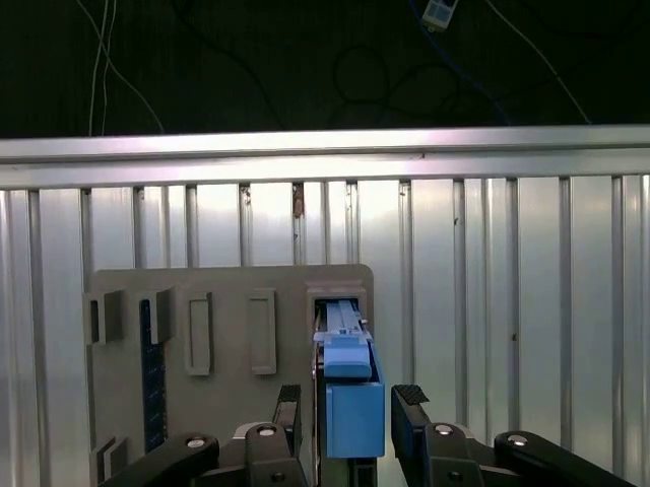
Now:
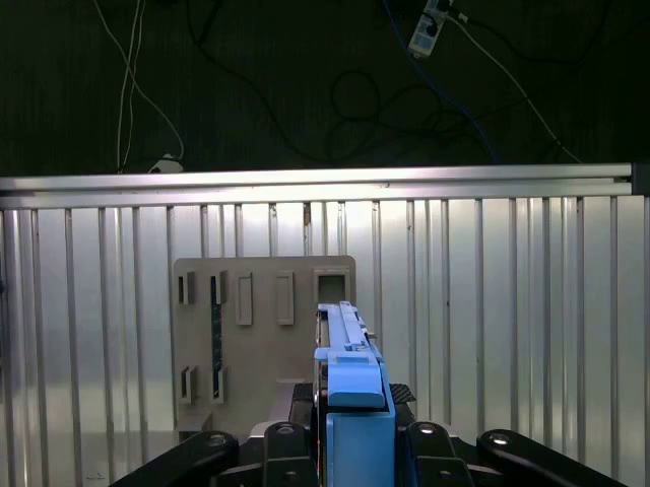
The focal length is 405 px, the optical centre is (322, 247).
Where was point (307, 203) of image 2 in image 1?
[298, 183]
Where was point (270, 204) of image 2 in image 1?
[241, 185]
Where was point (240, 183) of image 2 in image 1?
[195, 152]
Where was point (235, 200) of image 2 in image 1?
[186, 178]
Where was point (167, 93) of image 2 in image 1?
[145, 73]
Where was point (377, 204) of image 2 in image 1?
[406, 185]
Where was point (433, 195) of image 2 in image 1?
[494, 171]
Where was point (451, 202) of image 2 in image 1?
[522, 182]
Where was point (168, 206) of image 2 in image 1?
[83, 188]
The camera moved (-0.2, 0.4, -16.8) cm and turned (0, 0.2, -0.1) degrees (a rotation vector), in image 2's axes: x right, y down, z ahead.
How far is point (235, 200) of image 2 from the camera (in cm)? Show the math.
In image 1: (186, 178)
Lens distortion: small
Corrected for the turn = (186, 178) rotated by (0, -0.2, 0.1) degrees = (185, 178)
Disparity in x = 185 - 235 = -50 px
Pixels from centre = 185 - 322 = -137 px
Depth = (focal length * move right - pixels from centre * move ahead) / disparity = (405 * (-0.2) - (-137) * (-16.8)) / (-50) = (-81 - 2301.6) / (-50) = -2382.6 / (-50) = 47.7 cm
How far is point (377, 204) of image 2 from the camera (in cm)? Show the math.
In image 1: (406, 185)
Lens distortion: small
Corrected for the turn = (406, 185) rotated by (0, -0.2, 0.1) degrees = (405, 185)
Disparity in x = 405 - 377 = 28 px
Pixels from centre = 405 - 322 = 83 px
Depth = (focal length * move right - pixels from centre * move ahead) / disparity = (405 * (-0.2) - 83 * (-16.8)) / 28 = (-81 - (-1394.4)) / 28 = 1313.4 / 28 = 46.9 cm
